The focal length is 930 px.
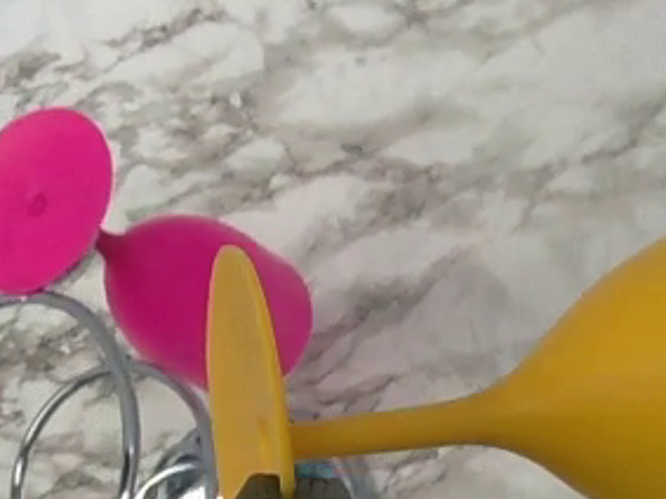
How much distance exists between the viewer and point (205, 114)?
0.649 meters

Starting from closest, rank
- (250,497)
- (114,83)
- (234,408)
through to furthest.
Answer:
1. (250,497)
2. (234,408)
3. (114,83)

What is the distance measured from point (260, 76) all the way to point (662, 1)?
0.838 ft

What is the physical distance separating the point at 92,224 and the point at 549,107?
1.005 ft

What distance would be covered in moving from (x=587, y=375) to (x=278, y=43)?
50.2 centimetres

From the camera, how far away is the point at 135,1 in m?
0.711

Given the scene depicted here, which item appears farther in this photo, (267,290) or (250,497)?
(267,290)

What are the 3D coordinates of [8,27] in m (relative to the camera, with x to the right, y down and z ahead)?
(-0.256, -0.173, 0.759)

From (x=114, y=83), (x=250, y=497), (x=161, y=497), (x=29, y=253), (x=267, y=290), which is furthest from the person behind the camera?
(x=114, y=83)

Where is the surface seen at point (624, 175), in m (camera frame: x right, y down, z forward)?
(0.160, -0.040, 0.517)

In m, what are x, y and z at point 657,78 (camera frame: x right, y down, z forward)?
(0.180, -0.093, 0.529)

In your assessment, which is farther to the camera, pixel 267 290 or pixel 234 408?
pixel 267 290

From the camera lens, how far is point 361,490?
504 mm

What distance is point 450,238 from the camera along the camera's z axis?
1.790 ft

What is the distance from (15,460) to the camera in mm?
618

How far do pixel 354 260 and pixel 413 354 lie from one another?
2.84 inches

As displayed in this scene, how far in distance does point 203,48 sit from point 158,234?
0.947 feet

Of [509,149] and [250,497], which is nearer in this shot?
[250,497]

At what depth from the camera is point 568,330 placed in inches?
7.40

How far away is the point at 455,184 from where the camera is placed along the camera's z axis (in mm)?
556

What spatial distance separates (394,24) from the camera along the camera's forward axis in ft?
2.006

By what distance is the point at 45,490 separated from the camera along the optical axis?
1.969 feet

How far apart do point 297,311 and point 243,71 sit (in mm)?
236
